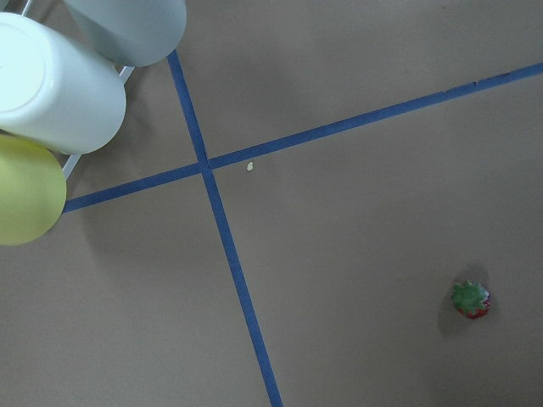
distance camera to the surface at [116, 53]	26.3 centimetres
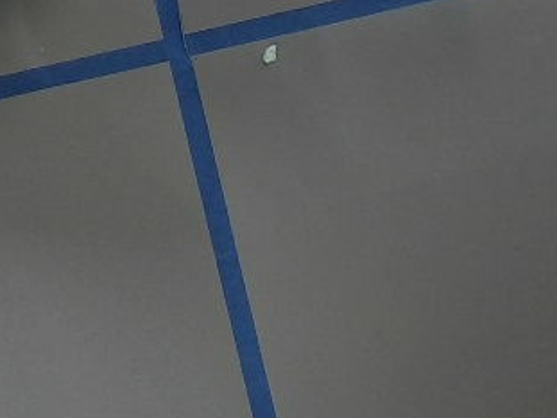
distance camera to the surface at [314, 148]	36.5 centimetres
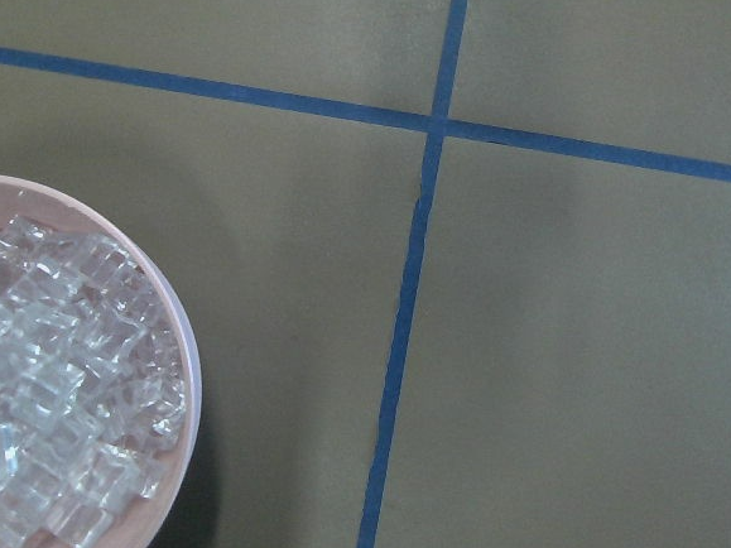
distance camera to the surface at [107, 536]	29.6 centimetres
